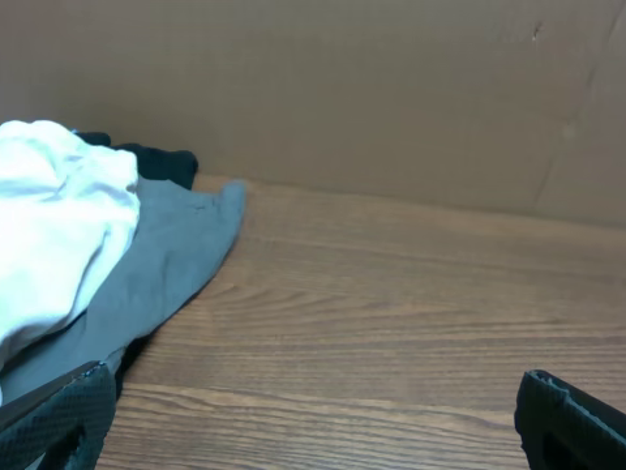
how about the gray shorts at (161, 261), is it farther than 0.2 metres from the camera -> yes
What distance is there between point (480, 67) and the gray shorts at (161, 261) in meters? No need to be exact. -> 0.46
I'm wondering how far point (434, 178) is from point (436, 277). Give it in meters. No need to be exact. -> 0.21
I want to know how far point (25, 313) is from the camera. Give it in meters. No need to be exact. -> 0.27
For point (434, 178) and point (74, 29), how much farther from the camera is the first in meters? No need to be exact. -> 0.11
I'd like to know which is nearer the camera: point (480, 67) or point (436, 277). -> point (436, 277)
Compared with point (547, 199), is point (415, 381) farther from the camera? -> no
